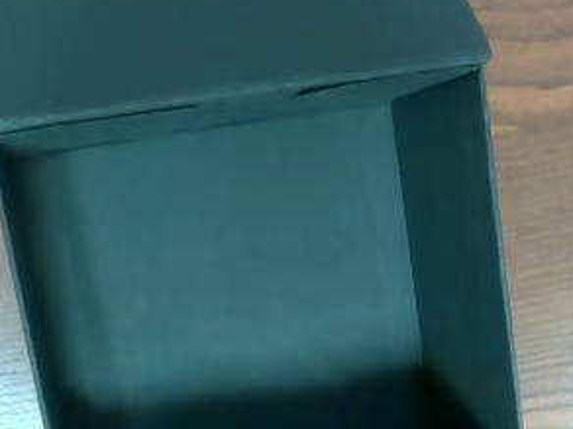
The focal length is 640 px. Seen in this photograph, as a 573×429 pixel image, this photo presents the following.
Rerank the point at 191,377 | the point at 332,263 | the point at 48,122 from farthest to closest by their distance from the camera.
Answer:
the point at 332,263 → the point at 191,377 → the point at 48,122

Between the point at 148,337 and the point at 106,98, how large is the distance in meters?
0.131

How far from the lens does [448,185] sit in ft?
0.985

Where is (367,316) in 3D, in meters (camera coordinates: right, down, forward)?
(0.042, 0.054, 0.339)

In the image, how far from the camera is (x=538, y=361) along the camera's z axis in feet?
1.238

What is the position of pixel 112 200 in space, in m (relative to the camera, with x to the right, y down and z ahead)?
(-0.083, -0.006, 0.297)

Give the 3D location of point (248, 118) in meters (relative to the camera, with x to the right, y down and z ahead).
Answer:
(-0.019, -0.044, 0.300)

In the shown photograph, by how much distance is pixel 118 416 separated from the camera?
29.8 centimetres

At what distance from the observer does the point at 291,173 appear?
325 mm

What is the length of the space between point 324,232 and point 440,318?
71 mm

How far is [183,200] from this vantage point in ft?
1.010

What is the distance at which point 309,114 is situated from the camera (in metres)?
0.327

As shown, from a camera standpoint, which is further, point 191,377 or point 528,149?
point 528,149

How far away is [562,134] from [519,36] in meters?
0.059

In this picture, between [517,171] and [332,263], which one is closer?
[332,263]

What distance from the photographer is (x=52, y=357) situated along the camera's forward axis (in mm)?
288

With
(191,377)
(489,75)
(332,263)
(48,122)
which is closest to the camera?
(48,122)

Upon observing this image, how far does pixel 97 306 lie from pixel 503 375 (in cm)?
18.5

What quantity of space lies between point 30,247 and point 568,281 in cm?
29.6

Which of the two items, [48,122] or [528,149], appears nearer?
[48,122]

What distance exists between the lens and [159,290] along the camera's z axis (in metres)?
0.305

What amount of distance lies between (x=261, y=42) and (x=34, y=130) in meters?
0.090

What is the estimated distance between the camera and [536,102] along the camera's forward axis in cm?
37.2
